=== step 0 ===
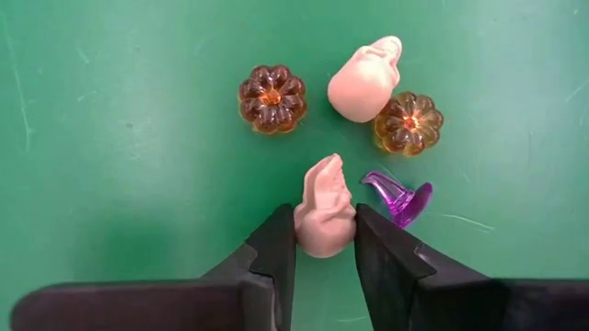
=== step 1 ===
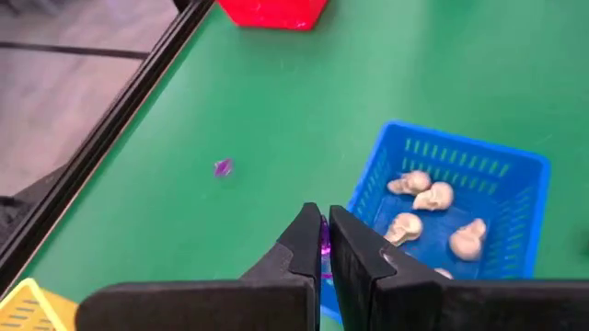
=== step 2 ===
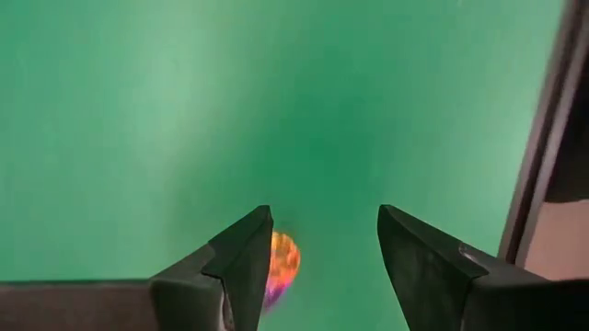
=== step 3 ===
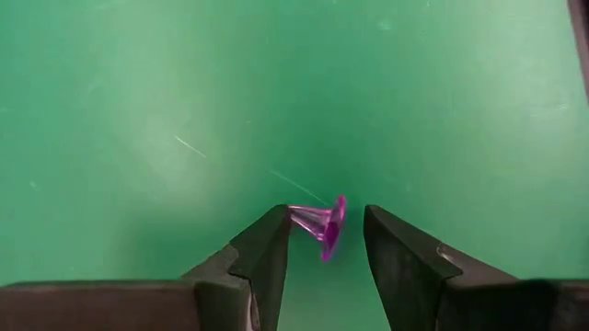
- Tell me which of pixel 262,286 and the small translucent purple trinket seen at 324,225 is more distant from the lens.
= small translucent purple trinket seen at 324,225
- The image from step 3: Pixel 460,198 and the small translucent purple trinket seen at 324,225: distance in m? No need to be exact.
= 0.06
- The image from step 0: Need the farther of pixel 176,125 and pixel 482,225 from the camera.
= pixel 482,225
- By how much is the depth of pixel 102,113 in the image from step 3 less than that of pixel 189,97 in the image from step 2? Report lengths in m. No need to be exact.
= 0.03
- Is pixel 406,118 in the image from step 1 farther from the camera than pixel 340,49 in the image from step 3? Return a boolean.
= True
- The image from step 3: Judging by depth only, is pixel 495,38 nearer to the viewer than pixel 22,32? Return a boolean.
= False
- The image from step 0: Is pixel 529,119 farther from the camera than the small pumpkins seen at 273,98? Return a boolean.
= True
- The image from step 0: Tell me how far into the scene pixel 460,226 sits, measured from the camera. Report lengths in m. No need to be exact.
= 0.12
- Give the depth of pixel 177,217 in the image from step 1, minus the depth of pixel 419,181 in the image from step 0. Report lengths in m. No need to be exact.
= 0.19
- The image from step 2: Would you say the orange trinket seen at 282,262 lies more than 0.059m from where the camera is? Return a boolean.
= True
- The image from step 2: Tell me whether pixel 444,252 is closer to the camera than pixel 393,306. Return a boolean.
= True
